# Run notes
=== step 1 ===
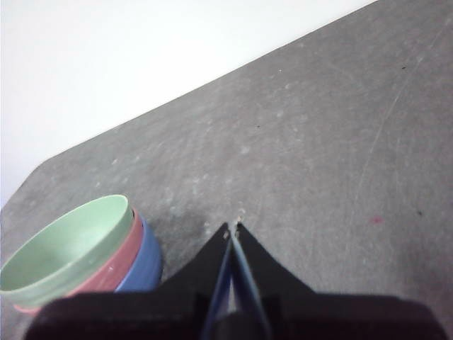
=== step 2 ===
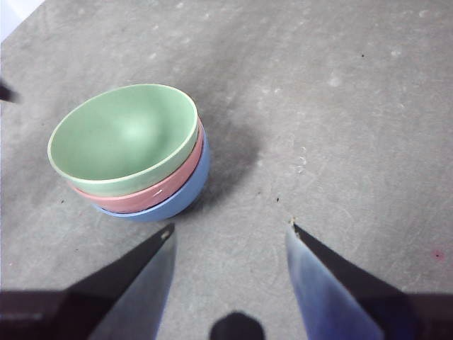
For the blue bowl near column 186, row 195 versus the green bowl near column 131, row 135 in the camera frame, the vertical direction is down.
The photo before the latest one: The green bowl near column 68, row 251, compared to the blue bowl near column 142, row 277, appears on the left side in the image.
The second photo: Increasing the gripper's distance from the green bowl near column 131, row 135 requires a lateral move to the right.
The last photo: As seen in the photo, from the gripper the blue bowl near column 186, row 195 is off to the left.
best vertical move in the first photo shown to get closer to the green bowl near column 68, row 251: down
